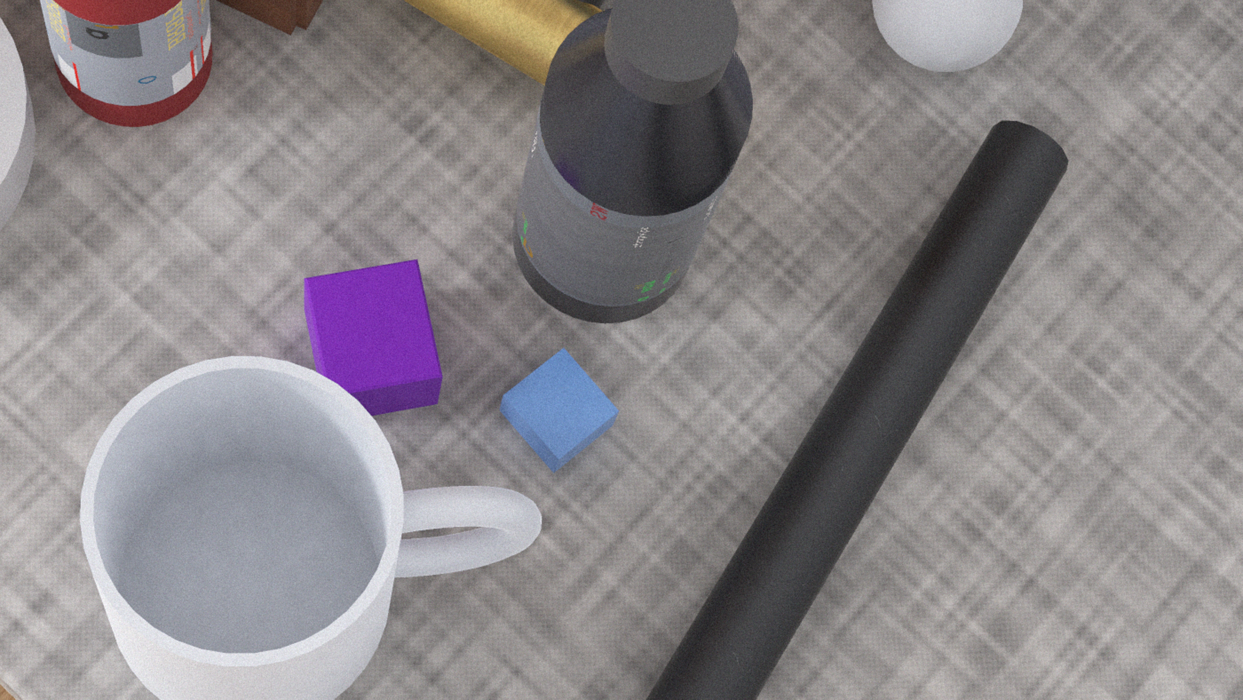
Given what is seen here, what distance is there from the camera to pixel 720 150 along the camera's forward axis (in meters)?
0.591

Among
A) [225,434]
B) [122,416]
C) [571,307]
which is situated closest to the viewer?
[122,416]

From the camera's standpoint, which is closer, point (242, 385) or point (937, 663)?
point (242, 385)

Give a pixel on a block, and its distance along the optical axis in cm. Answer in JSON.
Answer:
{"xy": [558, 409], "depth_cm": 65.9}

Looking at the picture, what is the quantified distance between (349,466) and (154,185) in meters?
0.115

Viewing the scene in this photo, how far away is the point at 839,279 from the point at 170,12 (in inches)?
8.06

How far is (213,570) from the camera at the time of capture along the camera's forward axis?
2.111 ft

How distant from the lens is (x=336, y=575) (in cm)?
64.7

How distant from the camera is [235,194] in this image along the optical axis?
0.682 metres

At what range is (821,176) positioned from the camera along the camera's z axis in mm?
707

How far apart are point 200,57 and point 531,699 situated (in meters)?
0.199

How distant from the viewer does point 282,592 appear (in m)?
0.644

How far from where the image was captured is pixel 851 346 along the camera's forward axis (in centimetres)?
69.1

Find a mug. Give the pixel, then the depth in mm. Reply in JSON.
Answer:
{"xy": [265, 531], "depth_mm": 649}

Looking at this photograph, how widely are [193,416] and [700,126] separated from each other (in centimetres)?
14.6

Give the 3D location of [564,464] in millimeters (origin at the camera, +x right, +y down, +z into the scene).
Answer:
(-16, 32, 668)

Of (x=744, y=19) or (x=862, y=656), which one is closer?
(x=862, y=656)

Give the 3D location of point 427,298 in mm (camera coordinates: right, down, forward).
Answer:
(-55, -15, 680)

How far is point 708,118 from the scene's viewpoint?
58.1cm
